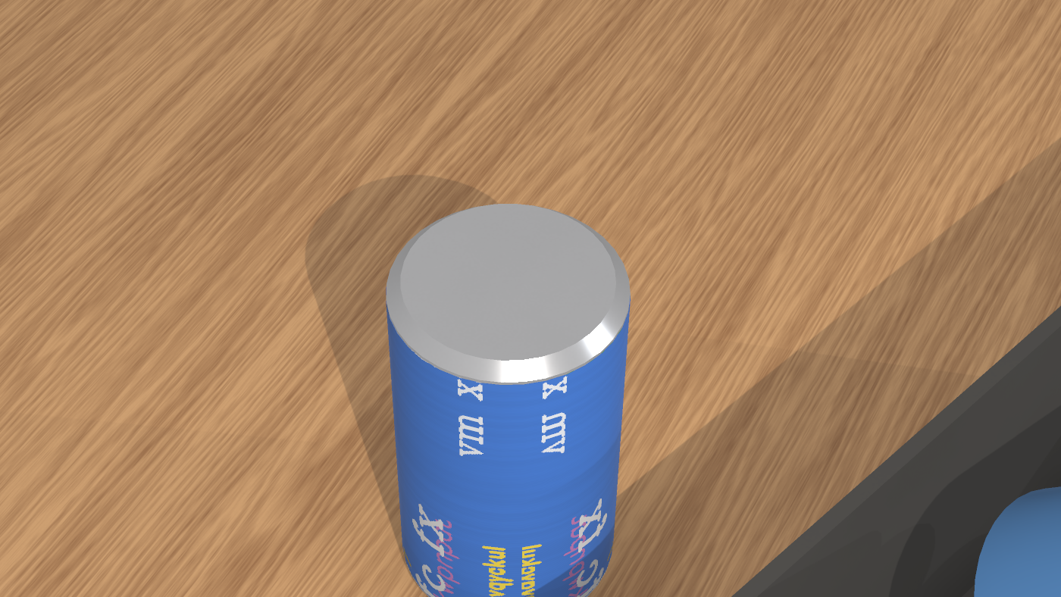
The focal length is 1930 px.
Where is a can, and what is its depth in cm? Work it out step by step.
Pixel: (508, 401)
Edge pixels: (392, 400), (623, 400)
Size in the image = 623 - 392 = 231 px
Real size: about 6.4 cm
Distance = focal length * real size / size in the image = 1930 * 6.4 / 231 = 53.5 cm
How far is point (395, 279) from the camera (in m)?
0.518
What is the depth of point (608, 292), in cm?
51.4
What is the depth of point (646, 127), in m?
0.740
